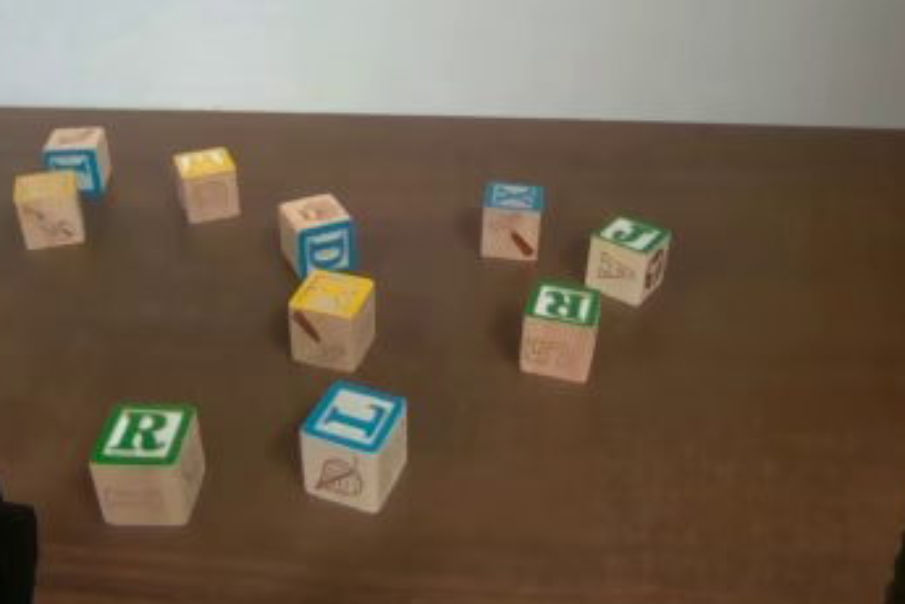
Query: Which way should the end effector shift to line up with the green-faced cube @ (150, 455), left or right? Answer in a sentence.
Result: I'm going with left.
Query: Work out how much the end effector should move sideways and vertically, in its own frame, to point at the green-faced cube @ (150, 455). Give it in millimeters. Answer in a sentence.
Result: Go 96 millimeters left and 127 millimeters down.
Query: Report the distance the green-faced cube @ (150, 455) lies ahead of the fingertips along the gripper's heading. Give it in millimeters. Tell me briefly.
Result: Around 160 millimeters to go.
